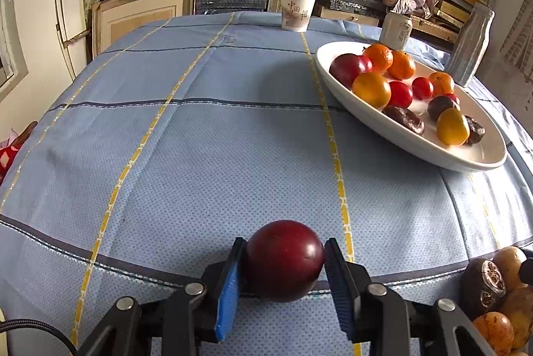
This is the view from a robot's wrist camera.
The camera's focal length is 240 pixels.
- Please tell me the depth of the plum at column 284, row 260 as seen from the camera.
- It's about 0.094 m away.
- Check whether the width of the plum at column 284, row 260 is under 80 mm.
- Yes
